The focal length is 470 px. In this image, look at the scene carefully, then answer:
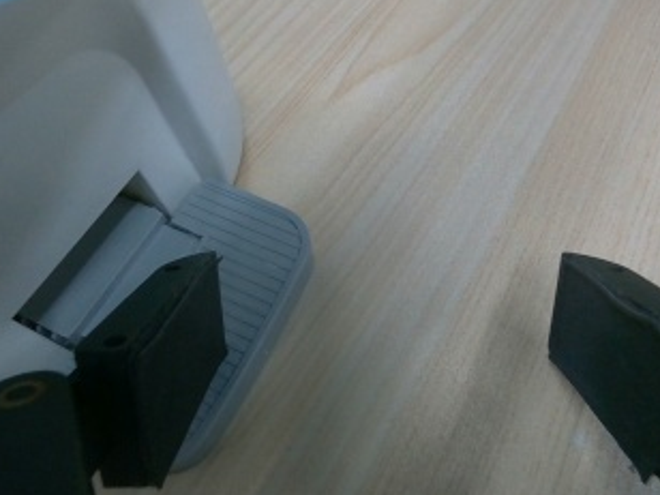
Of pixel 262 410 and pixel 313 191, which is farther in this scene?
pixel 313 191

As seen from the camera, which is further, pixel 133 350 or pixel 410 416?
pixel 410 416

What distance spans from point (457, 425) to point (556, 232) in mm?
57

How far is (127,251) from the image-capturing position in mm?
119

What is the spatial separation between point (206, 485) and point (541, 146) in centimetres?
12.7

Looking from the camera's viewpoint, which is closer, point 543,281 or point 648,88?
point 543,281

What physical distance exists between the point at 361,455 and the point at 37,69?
95mm

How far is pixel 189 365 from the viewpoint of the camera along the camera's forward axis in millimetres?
79

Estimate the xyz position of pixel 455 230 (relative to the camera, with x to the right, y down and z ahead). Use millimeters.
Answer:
(34, -5, 126)

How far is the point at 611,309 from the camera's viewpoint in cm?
7.0

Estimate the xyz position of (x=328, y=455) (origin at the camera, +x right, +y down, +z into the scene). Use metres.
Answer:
(0.000, 0.045, 0.100)

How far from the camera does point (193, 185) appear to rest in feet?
0.42

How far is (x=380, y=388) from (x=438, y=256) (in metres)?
0.04

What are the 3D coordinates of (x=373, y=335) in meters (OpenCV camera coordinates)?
(0.011, 0.021, 0.113)

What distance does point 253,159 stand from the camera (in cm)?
15.4

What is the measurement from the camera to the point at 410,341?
111 mm

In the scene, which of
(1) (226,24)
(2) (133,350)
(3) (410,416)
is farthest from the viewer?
(1) (226,24)

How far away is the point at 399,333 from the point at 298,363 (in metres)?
0.03

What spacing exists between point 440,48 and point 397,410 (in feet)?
0.43

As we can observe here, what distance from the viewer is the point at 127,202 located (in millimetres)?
121

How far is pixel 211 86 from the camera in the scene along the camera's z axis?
4.94 inches

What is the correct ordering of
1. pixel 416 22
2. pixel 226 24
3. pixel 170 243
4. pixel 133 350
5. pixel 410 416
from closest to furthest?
pixel 133 350
pixel 410 416
pixel 170 243
pixel 416 22
pixel 226 24

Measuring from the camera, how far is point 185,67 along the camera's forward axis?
4.35 inches
